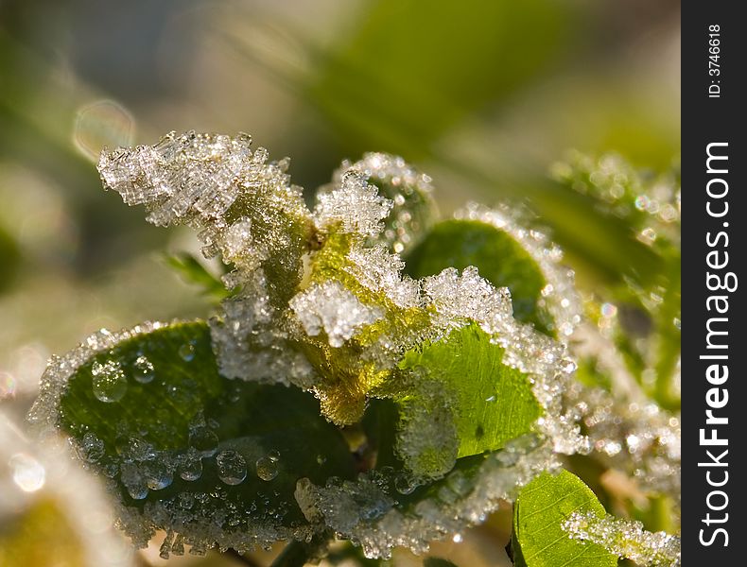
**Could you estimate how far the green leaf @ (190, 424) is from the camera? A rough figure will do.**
It's 6 cm away.

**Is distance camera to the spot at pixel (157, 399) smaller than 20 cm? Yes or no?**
Yes

